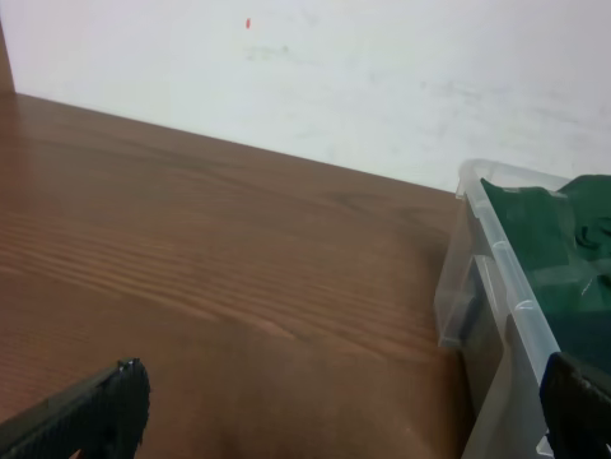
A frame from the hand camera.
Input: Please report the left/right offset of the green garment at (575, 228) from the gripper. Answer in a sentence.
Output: With respect to the gripper tips, the lateral displacement of the green garment at (575, 228) is 17.4cm to the right.
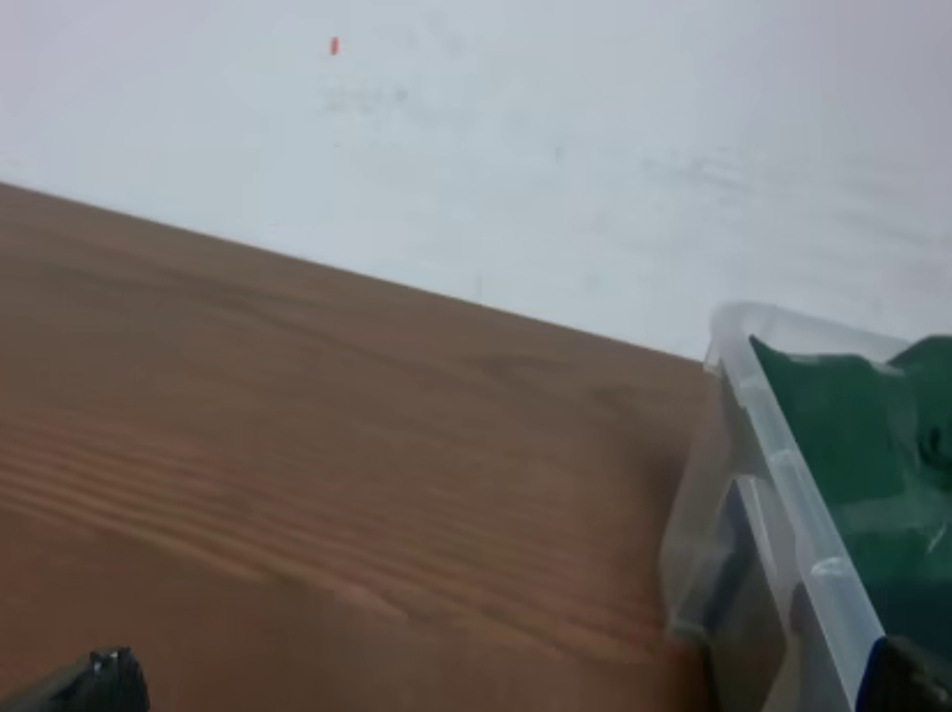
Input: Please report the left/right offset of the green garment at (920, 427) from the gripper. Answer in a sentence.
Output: With respect to the gripper tips, the lateral displacement of the green garment at (920, 427) is 17.5cm to the right.
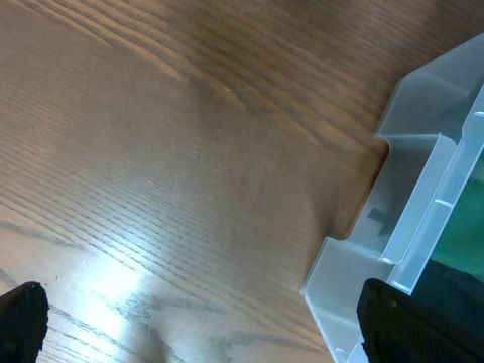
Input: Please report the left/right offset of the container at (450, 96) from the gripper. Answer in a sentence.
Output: With respect to the gripper tips, the lateral displacement of the container at (450, 96) is 18.4cm to the right.
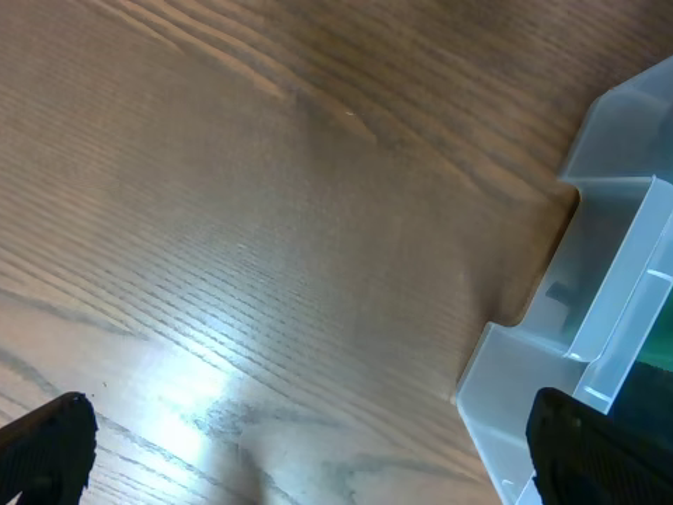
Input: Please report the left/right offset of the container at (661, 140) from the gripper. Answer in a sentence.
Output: With respect to the gripper tips, the lateral displacement of the container at (661, 140) is 18.3cm to the right.
